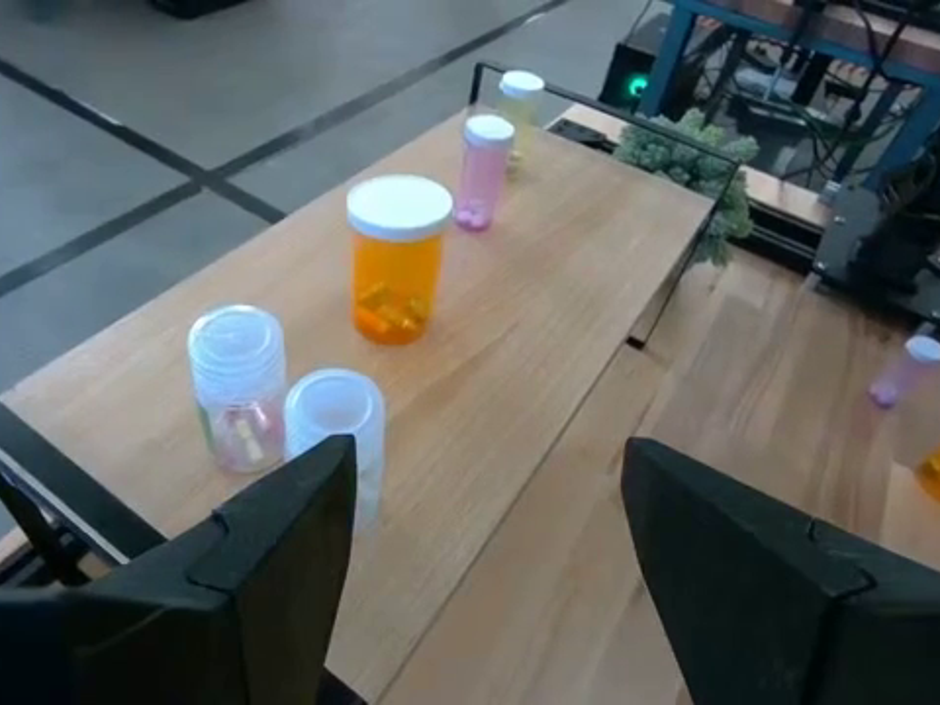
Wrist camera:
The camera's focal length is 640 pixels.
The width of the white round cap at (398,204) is 4.4 centimetres.
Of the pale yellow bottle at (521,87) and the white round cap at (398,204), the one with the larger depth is the pale yellow bottle.
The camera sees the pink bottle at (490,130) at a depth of 34.4 centimetres.
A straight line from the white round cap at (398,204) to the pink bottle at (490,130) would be 10.3 centimetres long.
